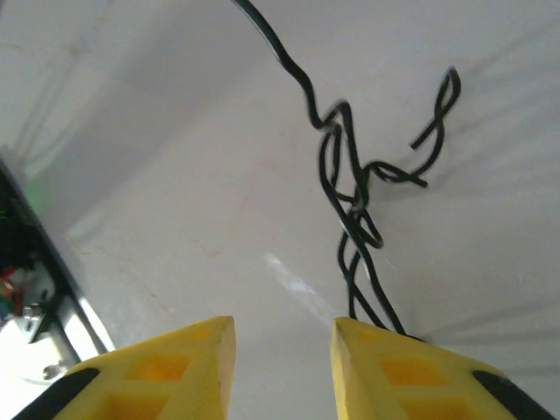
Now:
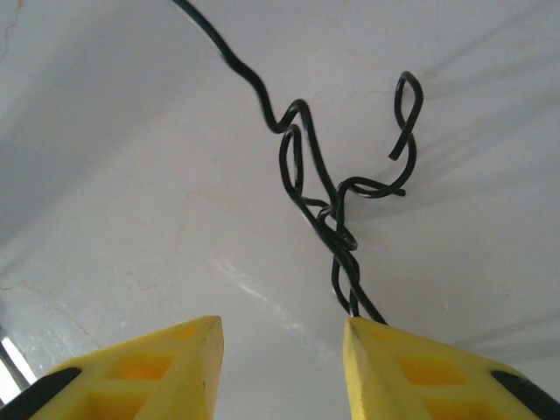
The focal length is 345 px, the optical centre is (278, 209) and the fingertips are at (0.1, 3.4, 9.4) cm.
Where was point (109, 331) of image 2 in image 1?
[175, 295]
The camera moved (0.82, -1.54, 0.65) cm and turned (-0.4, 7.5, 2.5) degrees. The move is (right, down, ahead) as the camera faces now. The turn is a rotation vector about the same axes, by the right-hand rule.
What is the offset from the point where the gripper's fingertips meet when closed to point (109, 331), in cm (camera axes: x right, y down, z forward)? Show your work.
Match in image 1: (175, 295)
Lens distortion: small
Corrected for the turn = (175, 295) rotated by (0.4, -7.5, -2.5) degrees = (128, 302)
Disparity in y = 302 − 331 = -29 px
Pixels from centre = 302 − 209 = 93 px
Depth = (focal length × move down − pixels from centre × move ahead) ÷ disparity = (345 × (-1.54) − 93 × 0.65) ÷ (-29) = (-531.3 − 60.45) ÷ (-29) = -591.75 ÷ (-29) = 20.4 cm
Right of the camera = (x − centre x) × depth ÷ focal length = (109 − 278) × 20.4 ÷ 345 = -10.0 cm
Down from the camera = (y − centre y) × depth ÷ focal length = (331 − 209) × 20.4 ÷ 345 = 7.2 cm
Offset = (right, down, depth) − fingertips = (-10.0, 7.2, 20.4) − (0.1, 3.4, 9.4) = (-10.1, 3.8, 11.0) cm
Between the fingers? no
